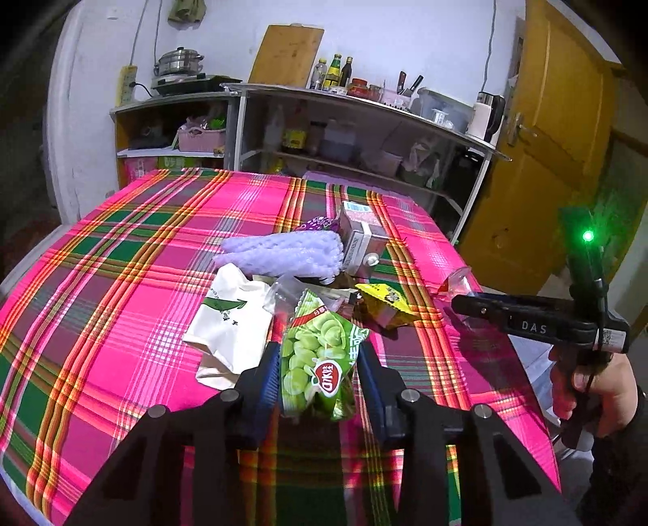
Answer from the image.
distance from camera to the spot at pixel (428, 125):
755 millimeters
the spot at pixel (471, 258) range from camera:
1174 millimeters
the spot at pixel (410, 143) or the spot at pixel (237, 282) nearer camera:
the spot at pixel (237, 282)
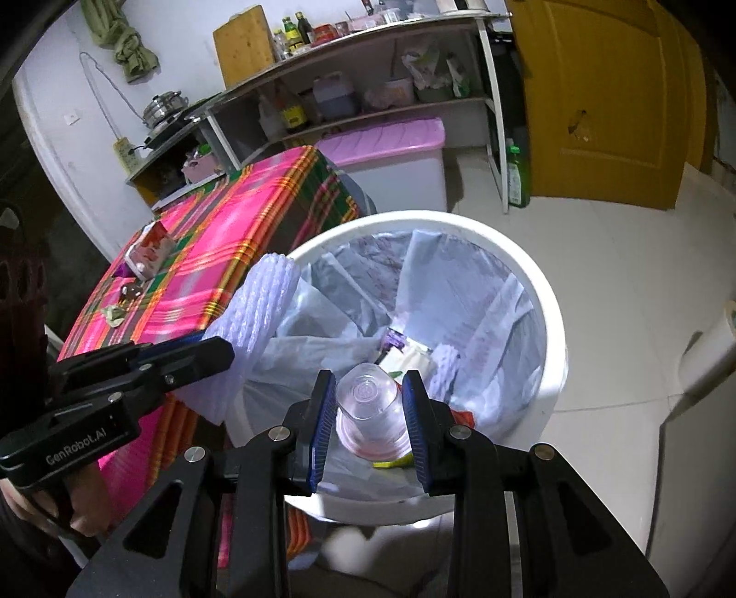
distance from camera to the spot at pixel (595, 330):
562 millimeters
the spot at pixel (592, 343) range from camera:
547 millimeters
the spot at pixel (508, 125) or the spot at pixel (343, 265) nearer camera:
the spot at pixel (343, 265)
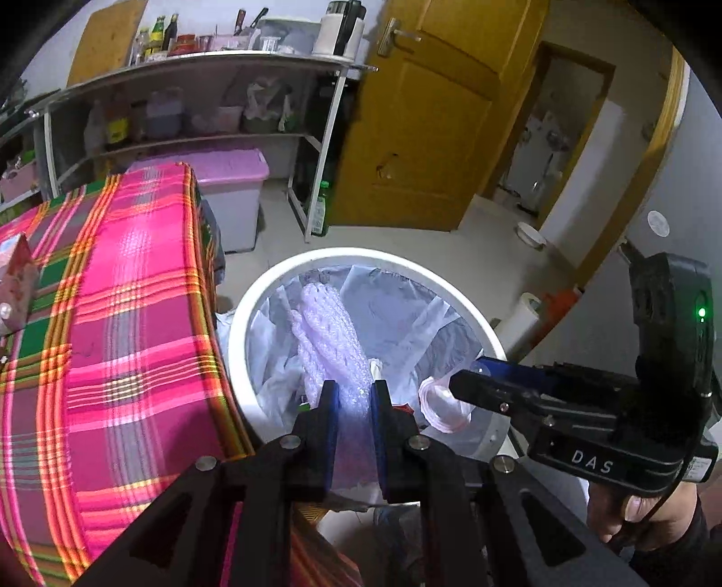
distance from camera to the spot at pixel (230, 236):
884 millimeters
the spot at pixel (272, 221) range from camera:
1154 millimeters
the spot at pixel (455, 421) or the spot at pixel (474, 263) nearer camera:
the spot at pixel (455, 421)
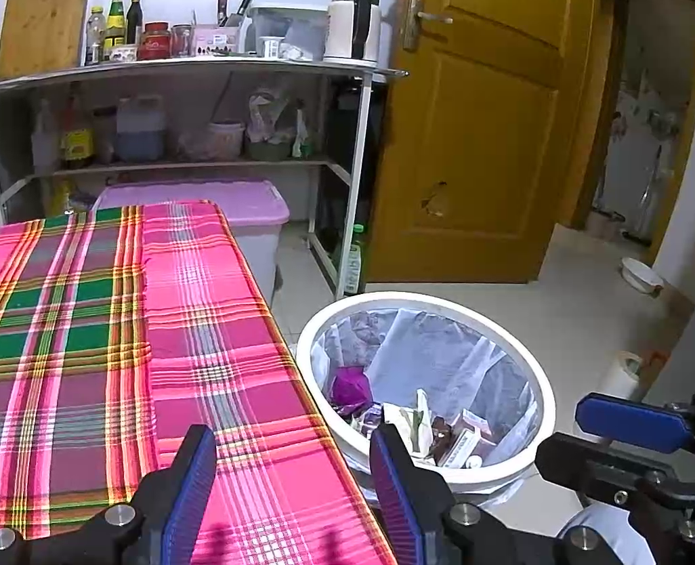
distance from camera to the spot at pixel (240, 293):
367 millimeters
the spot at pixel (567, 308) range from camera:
1597 millimeters
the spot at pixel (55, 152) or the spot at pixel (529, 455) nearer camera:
the spot at pixel (529, 455)
